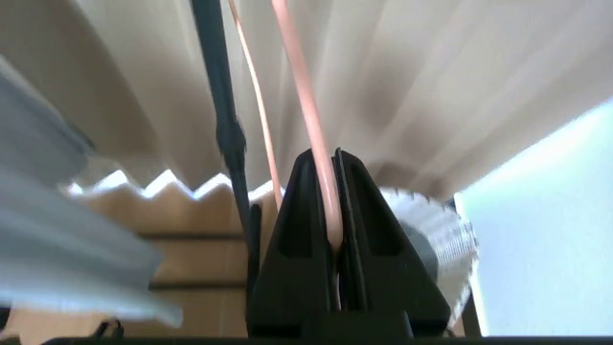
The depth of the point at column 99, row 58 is 56.9 cm.
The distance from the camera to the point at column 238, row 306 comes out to 99.6 cm.
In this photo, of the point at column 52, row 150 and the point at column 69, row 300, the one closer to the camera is the point at column 69, row 300.
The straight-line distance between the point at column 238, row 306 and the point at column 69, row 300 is 64.7 cm.
